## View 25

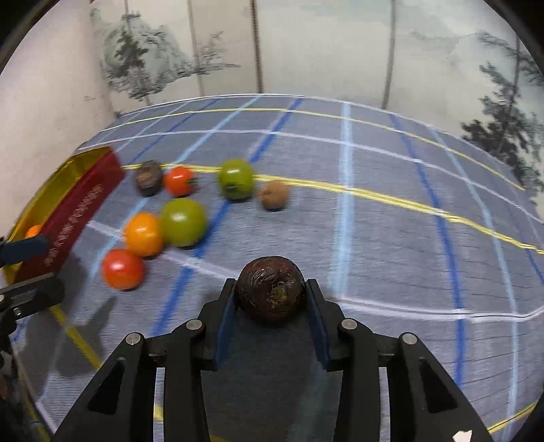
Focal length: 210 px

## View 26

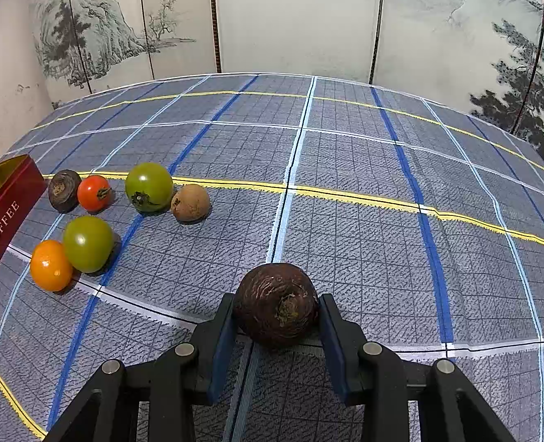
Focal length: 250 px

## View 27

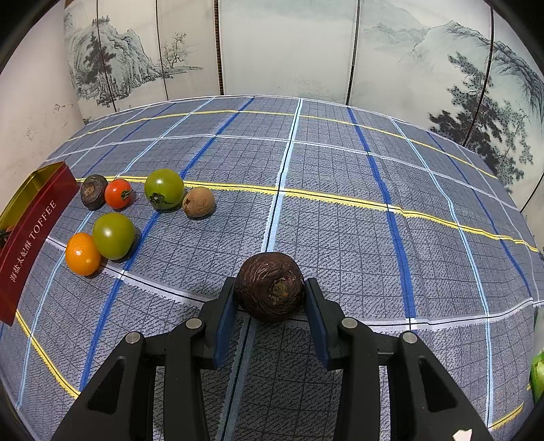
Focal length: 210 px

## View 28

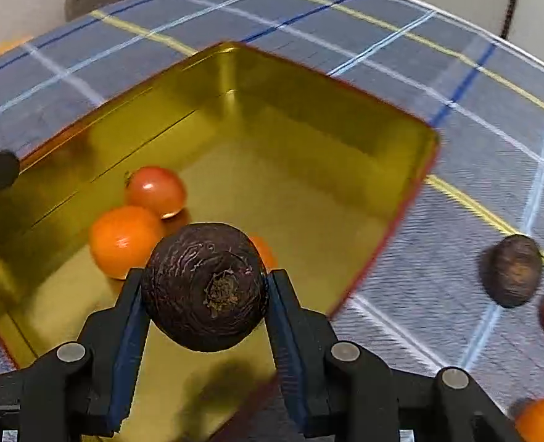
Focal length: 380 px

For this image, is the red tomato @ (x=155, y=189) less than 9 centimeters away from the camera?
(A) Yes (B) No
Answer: B
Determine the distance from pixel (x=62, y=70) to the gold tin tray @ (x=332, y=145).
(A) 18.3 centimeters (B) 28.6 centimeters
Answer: B
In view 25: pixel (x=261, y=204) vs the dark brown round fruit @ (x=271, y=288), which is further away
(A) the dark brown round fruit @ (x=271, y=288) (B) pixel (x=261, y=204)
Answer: B
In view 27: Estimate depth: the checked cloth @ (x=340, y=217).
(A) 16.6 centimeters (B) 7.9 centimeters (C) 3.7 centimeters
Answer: A
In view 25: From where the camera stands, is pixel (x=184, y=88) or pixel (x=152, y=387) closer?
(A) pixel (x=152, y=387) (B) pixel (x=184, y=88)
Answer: A
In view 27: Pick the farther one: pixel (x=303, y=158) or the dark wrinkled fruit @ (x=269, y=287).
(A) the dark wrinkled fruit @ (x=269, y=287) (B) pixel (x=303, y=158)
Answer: B
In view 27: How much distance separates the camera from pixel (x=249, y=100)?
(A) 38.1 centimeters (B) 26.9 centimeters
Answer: A
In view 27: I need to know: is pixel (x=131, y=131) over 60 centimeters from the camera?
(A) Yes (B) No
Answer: B
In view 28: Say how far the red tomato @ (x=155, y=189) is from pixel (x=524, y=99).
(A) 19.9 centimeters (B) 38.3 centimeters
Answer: B
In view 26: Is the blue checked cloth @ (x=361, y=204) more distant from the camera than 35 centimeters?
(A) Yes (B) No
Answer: B
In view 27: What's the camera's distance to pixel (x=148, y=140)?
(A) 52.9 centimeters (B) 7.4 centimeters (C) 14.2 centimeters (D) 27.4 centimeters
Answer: D
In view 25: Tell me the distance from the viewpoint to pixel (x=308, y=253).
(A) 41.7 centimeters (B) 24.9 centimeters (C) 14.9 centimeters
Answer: C
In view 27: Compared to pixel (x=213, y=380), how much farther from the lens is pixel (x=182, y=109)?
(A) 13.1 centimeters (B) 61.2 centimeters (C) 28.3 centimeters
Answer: C
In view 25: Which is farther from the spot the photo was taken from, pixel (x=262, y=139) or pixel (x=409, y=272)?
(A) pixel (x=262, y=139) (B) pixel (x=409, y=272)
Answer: A
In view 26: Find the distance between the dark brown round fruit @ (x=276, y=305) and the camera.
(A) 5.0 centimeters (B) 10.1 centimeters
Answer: B
